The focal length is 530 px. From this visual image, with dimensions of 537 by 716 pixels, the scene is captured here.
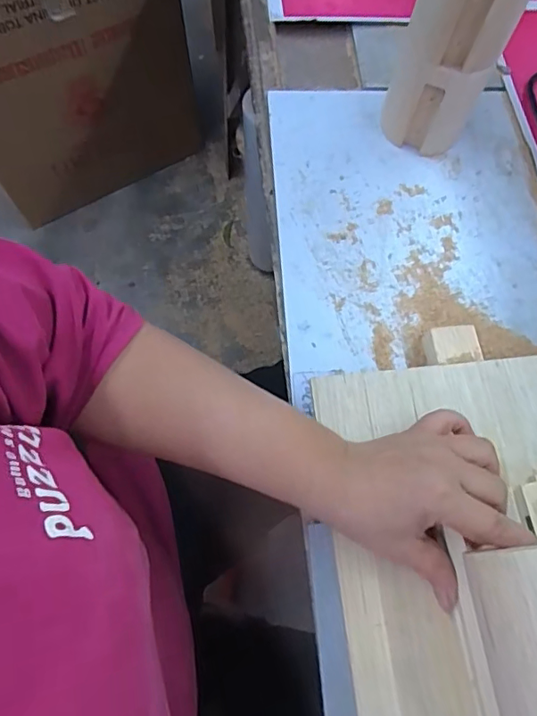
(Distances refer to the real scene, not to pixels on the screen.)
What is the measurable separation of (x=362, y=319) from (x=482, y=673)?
0.797ft

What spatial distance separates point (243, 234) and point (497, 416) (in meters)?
0.951

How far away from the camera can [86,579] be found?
0.707 feet

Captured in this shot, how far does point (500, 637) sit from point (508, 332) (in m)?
0.239

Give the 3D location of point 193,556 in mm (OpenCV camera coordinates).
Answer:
(-64, 171, 489)

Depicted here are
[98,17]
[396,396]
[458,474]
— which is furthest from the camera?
[98,17]

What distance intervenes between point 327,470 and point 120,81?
3.124 feet

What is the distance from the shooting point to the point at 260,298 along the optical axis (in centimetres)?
118.4

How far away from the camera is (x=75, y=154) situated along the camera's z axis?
1.096 metres

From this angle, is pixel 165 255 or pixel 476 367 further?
pixel 165 255

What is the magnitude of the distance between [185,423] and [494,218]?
0.349 meters

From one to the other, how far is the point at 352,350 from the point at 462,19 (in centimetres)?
26.4

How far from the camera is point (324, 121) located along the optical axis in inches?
19.87

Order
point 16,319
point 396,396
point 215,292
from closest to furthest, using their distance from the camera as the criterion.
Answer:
point 16,319 → point 396,396 → point 215,292

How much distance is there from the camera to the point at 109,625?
8.58 inches

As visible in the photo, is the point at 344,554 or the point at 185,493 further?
the point at 185,493

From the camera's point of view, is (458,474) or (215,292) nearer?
(458,474)

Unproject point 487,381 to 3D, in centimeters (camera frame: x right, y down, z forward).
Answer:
(16.1, 1.5, 38.5)

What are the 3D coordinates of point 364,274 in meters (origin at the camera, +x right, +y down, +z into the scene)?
(0.083, -0.074, 0.443)

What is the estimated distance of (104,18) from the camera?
87.3cm

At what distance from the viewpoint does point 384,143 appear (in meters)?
0.494

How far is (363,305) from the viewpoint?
434 mm

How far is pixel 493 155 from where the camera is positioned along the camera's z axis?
49.8 cm
